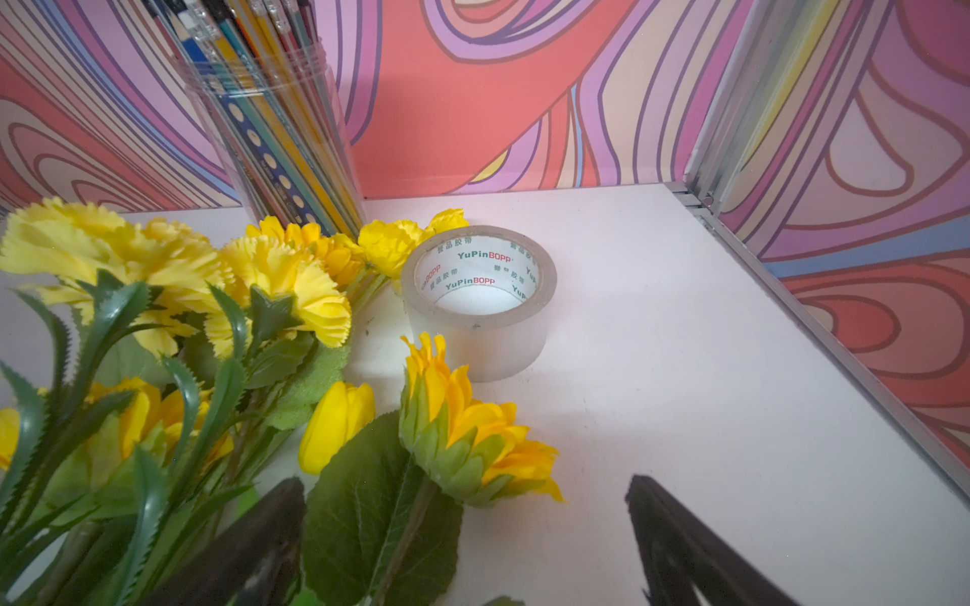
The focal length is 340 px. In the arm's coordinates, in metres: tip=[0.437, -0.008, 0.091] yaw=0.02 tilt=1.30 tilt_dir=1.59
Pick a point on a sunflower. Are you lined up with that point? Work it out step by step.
Sunflower: pixel (473, 430)
Going straight down, the gripper lands at: (472, 572)
Error right in the image ≈ 0.001 m
Error up in the image ≈ 0.027 m
Image right, in the arm's axes = (cos(yaw), sin(yaw)) = (cos(0.02), sin(0.02)) = (1.000, 0.020)
Image up, in the arm's axes = (-sin(yaw), cos(yaw)) = (-0.020, 1.000)
Move = error right × image right + error up × image up = 0.001 × (1.000, 0.020) + 0.027 × (-0.020, 1.000) = (0.000, 0.027) m
Goal = tip + move = (0.437, -0.008) + (0.000, 0.027) = (0.437, 0.019) m
Length of the move = √(0.000² + 0.027²) = 0.027 m
Lined up (within 0.02 m)? 0.027 ≥ 0.02, so no
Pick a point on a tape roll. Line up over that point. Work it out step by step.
Tape roll: pixel (478, 299)
Going straight down, the gripper lands at: (472, 572)
Error right in the image ≈ 0.004 m
Error up in the image ≈ 0.159 m
Image right, in the arm's axes = (cos(yaw), sin(yaw)) = (cos(0.02), sin(0.02)) = (1.000, 0.020)
Image up, in the arm's axes = (-sin(yaw), cos(yaw)) = (-0.020, 1.000)
Move = error right × image right + error up × image up = 0.004 × (1.000, 0.020) + 0.159 × (-0.020, 1.000) = (0.001, 0.159) m
Goal = tip + move = (0.437, -0.008) + (0.001, 0.159) = (0.438, 0.151) m
Length of the move = √(0.001² + 0.159²) = 0.159 m
Already lined up (within 0.02 m)? 0.159 ≥ 0.02, so no
